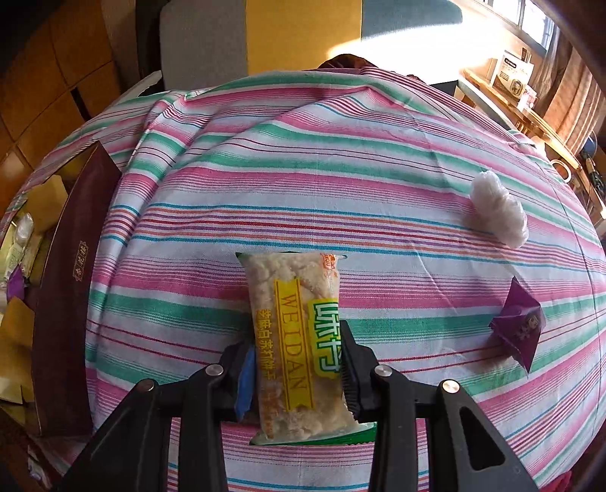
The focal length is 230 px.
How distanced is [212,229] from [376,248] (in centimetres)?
11.5

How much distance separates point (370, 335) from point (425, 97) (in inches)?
13.76

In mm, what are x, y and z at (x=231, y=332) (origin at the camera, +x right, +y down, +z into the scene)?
(-38, 38, 124)

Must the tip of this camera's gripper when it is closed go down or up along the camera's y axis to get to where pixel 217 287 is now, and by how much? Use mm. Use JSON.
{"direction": "up", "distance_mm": 22}

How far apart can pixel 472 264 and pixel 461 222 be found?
41 mm

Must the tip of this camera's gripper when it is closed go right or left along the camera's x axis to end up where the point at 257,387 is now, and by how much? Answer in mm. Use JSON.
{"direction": "left", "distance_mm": 19}

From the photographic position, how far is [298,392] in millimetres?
88

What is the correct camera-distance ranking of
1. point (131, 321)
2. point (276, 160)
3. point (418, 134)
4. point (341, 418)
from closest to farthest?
1. point (341, 418)
2. point (131, 321)
3. point (276, 160)
4. point (418, 134)

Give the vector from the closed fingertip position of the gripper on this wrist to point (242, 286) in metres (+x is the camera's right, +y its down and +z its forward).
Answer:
(-0.034, -0.023, 0.008)

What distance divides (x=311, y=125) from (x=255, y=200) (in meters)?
0.12

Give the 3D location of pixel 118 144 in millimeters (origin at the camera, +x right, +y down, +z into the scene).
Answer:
(-271, -182, 238)

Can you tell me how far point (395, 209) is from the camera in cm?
16.8

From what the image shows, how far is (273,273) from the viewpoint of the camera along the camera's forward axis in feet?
0.36

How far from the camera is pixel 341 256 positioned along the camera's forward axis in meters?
0.15

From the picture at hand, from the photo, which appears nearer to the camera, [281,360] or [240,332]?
[281,360]

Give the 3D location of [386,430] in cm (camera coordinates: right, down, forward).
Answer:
(2.4, 4.6, 4.9)

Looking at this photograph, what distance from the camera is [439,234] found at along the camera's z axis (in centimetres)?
15.9

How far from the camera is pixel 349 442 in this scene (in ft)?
0.27

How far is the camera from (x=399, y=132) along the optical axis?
220mm

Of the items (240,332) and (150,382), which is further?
(240,332)

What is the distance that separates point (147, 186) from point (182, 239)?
0.09 meters

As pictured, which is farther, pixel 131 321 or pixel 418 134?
pixel 418 134

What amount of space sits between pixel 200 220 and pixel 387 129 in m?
0.22

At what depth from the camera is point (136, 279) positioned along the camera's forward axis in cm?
13.6

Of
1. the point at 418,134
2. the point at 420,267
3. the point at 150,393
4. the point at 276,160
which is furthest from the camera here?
the point at 418,134

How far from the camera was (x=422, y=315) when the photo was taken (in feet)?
0.43

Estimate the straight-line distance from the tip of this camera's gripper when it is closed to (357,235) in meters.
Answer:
0.07
